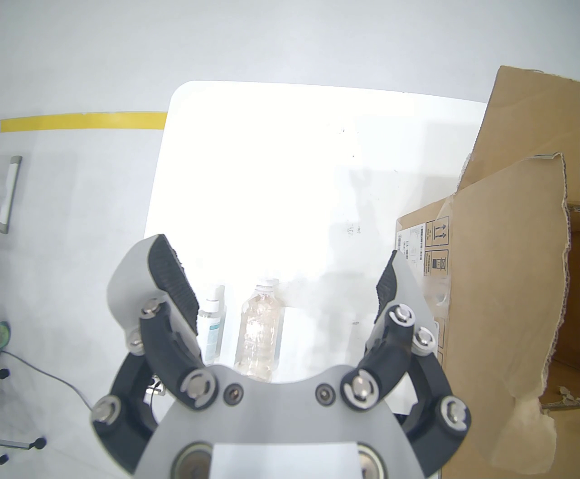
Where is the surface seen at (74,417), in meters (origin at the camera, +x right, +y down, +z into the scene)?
(-1.127, 0.952, 1.042)

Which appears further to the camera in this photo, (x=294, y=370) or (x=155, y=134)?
(x=155, y=134)

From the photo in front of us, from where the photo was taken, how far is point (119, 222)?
1111mm

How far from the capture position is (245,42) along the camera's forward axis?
3.638ft

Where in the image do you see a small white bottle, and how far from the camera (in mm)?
(213,324), 385 mm

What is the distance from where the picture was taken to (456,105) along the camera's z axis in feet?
1.291

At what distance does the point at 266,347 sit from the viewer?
0.360 metres

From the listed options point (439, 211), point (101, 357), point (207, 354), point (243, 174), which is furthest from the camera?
point (101, 357)

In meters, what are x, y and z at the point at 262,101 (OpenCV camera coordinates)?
(-0.042, -0.287, 0.437)

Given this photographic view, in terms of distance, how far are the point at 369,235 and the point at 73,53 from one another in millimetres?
2086

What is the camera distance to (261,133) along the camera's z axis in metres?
0.432

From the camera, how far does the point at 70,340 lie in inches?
42.54

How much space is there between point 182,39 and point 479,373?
5.742 feet

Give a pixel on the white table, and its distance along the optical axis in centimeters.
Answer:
[272, 158], 42.5 centimeters

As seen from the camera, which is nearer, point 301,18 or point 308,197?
point 308,197

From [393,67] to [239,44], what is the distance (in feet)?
2.676

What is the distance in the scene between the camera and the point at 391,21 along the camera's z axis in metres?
1.050

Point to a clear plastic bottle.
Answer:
(259, 335)

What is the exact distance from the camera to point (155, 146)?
1124mm

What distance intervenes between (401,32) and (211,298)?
155.2 centimetres
